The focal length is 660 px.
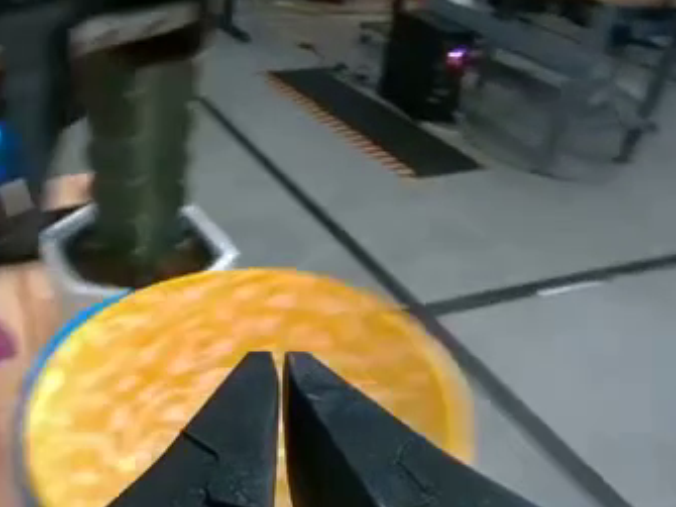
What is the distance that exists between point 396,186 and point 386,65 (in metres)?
1.186

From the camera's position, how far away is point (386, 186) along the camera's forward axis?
9.687 feet

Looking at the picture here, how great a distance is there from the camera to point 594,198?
3129 mm

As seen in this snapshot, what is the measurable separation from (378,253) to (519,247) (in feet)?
1.879

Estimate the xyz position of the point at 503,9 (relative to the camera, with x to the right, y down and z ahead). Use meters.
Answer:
(0.921, -1.393, 4.015)

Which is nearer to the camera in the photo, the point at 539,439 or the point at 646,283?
the point at 539,439

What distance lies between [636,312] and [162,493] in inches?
99.57

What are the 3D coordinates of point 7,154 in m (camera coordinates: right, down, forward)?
(-0.109, -0.033, 0.205)

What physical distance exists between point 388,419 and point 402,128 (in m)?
3.573

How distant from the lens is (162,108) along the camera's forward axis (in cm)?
38.9

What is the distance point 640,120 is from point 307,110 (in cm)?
166.1

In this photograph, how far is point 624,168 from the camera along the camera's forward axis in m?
3.483

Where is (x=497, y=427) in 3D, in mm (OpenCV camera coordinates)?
(406, 454, 1795)

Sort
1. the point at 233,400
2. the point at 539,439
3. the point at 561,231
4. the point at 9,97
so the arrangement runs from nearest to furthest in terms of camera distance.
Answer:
the point at 233,400 < the point at 9,97 < the point at 539,439 < the point at 561,231

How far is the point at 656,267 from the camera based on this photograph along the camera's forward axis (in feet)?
8.755

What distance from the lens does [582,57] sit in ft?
11.339

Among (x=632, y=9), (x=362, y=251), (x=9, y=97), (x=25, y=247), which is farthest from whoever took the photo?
(x=632, y=9)

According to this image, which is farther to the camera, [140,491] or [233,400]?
[233,400]

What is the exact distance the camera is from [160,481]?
0.063m

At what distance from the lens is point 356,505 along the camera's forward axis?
7.0cm

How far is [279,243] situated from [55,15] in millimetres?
2190

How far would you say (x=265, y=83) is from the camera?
12.819ft

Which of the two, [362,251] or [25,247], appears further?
[362,251]
